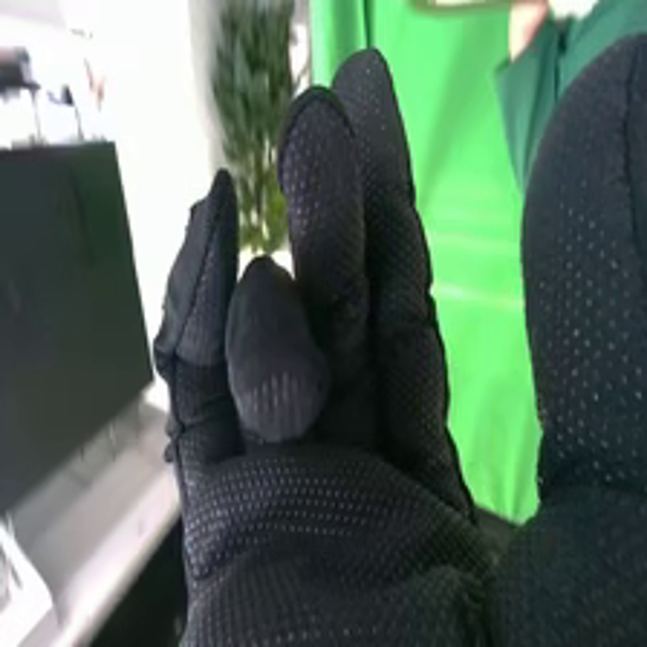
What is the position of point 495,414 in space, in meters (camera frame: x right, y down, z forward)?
(0.673, 0.211, 1.297)

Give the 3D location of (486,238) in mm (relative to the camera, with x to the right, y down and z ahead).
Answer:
(585, -170, 1189)

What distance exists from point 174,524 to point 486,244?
7.427 ft

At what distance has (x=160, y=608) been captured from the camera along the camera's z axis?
2.249 metres

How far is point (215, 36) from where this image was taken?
1804 mm

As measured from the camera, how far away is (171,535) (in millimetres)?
2320

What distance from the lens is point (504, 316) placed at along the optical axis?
1219 millimetres

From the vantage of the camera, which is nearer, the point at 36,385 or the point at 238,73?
the point at 36,385

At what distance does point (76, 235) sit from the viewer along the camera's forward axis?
0.619 meters

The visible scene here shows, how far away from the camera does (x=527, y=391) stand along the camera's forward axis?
4.083 ft

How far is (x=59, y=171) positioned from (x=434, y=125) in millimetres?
1092

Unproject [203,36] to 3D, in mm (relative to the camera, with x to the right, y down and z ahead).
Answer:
(-692, -898, 1818)

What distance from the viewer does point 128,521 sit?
7.485 feet

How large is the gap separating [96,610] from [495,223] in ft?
8.009

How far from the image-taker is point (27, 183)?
0.549 metres

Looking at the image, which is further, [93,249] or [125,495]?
[125,495]

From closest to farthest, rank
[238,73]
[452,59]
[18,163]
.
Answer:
[18,163] → [452,59] → [238,73]

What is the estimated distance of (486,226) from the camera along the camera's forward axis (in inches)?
46.54

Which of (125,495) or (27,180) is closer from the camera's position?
(27,180)

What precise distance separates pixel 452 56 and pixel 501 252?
1.417 feet

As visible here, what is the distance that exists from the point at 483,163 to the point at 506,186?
0.298 ft

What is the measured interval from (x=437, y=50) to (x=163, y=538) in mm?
2357

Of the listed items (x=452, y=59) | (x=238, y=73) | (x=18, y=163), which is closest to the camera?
(x=18, y=163)
